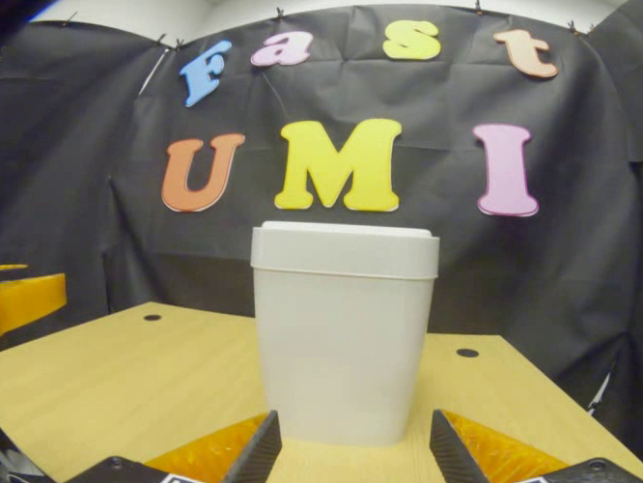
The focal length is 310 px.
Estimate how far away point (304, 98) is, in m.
0.771
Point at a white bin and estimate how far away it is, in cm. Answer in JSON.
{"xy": [343, 275], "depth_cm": 29.9}
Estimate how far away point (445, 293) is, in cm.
79.8
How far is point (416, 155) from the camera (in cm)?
75.0
